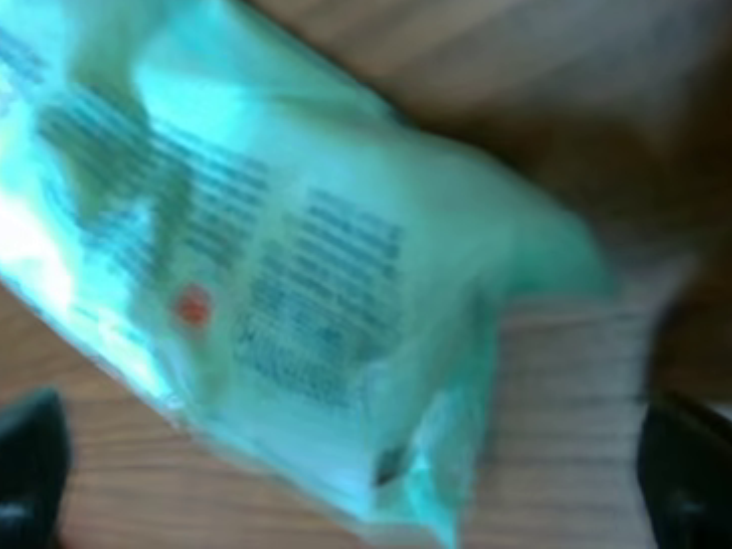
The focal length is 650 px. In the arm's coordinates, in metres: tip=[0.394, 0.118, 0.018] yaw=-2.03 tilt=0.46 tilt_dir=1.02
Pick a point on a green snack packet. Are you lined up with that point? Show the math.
Green snack packet: at (278, 250)
Going straight down, the gripper lands at: (348, 423)
Error right in the picture ≈ -0.014 m
Error up in the picture ≈ 0.023 m
Picture right, in the arm's axes = (cos(yaw), sin(yaw)) = (cos(-2.03), sin(-2.03)) = (-0.443, -0.896)
Picture up, in the arm's axes = (-sin(yaw), cos(yaw)) = (0.896, -0.443)
Move = error right × picture right + error up × picture up = -0.014 × (-0.443, -0.896) + 0.023 × (0.896, -0.443) = (0.027, 0.002) m
New position = tip + move = (0.394, 0.118) + (0.027, 0.002) = (0.421, 0.120) m
Length of the move = √(0.027² + 0.002²) = 0.027 m
Lined up (within 0.02 m)? 0.027 ≥ 0.02, so no
